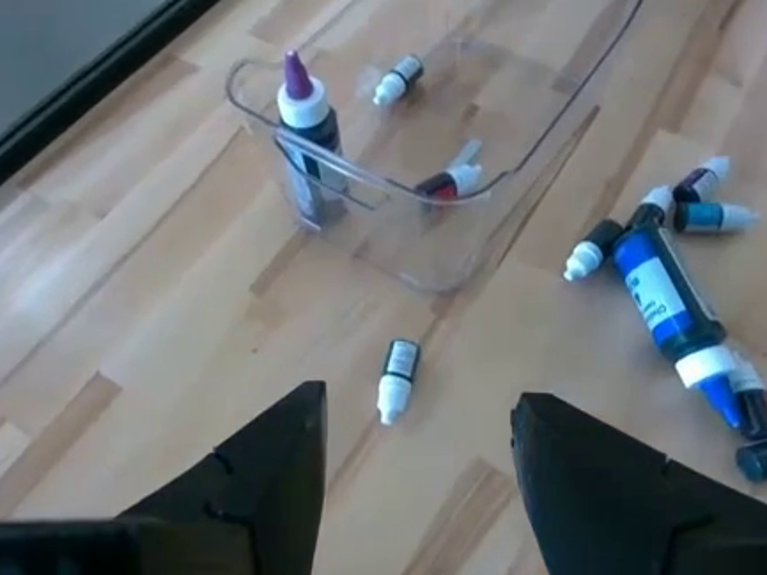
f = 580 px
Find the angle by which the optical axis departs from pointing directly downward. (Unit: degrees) 31 deg
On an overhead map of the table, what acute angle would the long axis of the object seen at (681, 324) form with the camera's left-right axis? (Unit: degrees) 74 deg
